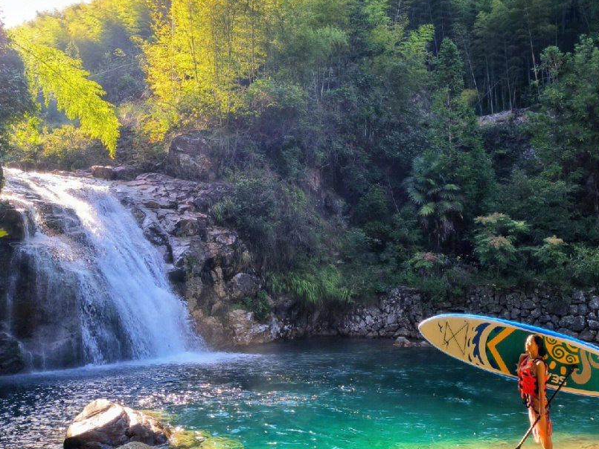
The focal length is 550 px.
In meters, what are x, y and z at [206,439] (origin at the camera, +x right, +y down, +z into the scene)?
(-1.10, 2.56, 6.52)

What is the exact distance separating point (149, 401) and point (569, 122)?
16.9m

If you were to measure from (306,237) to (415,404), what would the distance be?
880cm

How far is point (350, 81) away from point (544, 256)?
32.2 ft

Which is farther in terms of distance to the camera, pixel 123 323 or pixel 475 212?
pixel 475 212

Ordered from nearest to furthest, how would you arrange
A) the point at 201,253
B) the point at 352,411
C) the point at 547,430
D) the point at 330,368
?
the point at 547,430 → the point at 352,411 → the point at 330,368 → the point at 201,253

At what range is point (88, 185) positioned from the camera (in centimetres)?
1520

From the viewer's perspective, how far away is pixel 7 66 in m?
11.2

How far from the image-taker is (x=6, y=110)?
1114 centimetres

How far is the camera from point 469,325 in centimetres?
711

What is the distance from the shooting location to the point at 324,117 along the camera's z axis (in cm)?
1977

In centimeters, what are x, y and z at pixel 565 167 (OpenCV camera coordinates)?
(937, -201, 1904)

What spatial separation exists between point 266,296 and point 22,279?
6.11 meters

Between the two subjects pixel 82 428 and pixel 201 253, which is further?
pixel 201 253

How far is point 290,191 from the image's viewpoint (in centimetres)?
1744

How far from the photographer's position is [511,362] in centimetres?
724

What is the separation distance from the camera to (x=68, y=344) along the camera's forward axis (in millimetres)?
11042

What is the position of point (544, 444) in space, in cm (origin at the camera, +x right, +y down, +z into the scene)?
(239, 215, 524)

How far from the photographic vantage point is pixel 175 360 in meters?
11.8

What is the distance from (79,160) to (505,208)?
49.1ft

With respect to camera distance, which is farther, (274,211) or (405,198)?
(405,198)

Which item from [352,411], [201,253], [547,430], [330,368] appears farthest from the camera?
[201,253]

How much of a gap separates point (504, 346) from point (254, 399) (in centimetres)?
382
